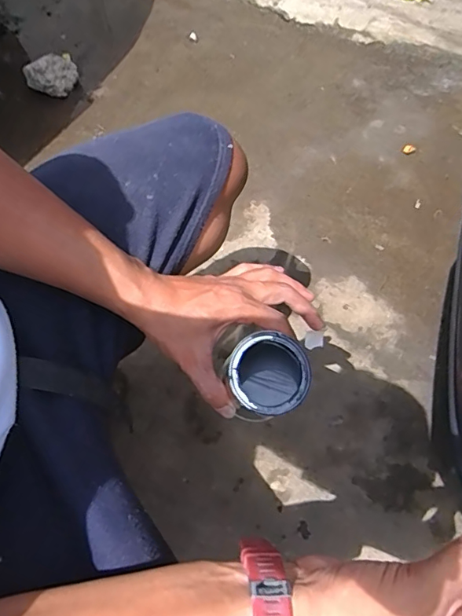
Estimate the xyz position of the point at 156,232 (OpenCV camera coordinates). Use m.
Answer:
(-0.074, -0.074, 0.470)

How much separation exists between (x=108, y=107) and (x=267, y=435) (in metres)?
0.91

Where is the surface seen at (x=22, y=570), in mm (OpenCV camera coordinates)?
(-142, 179, 324)

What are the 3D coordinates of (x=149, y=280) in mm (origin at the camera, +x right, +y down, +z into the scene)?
(-73, -24, 425)

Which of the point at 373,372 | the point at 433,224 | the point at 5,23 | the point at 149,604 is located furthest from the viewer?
the point at 5,23

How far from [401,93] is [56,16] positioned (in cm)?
102.5

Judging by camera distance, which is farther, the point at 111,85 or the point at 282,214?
the point at 111,85

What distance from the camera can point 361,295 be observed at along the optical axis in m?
0.84

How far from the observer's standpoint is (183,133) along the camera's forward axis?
487mm

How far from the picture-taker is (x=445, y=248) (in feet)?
2.97

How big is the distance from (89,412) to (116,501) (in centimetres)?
8.2

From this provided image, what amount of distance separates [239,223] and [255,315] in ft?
1.80

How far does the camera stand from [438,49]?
1212 millimetres

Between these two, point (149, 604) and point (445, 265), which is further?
point (445, 265)

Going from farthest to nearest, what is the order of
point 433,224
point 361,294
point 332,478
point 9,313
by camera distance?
point 433,224 > point 361,294 > point 332,478 > point 9,313

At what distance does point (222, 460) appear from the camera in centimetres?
69.3

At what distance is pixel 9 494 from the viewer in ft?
1.13

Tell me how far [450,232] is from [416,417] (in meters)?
0.40

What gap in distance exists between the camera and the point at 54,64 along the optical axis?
113.2cm

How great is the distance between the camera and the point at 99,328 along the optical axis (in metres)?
0.45

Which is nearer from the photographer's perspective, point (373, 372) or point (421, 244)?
point (373, 372)

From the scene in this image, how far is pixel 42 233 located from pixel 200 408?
0.43m

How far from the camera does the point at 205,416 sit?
725 millimetres
